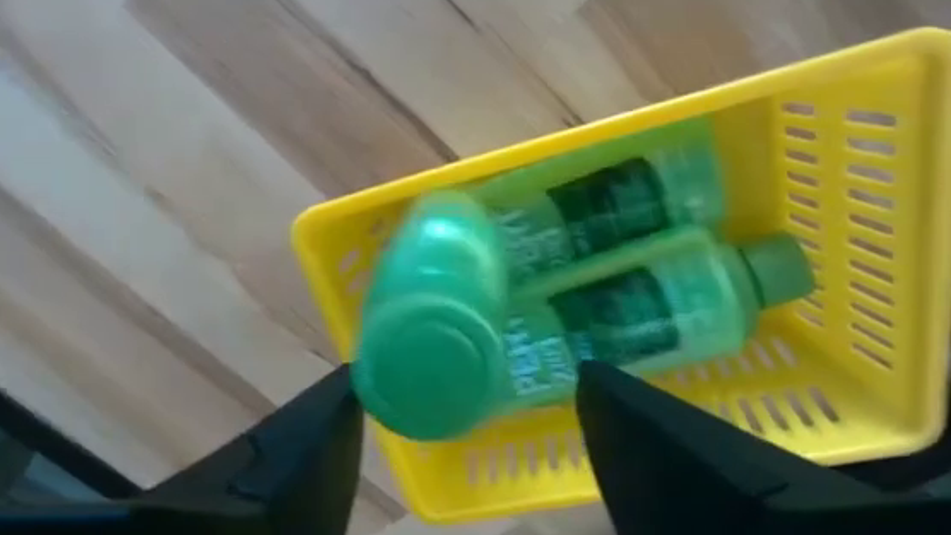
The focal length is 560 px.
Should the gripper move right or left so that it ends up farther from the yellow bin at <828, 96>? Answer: left
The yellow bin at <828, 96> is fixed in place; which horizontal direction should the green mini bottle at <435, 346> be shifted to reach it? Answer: right
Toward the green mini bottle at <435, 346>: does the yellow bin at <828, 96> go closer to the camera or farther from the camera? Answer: closer
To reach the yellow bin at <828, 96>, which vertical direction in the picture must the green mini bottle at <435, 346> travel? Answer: up
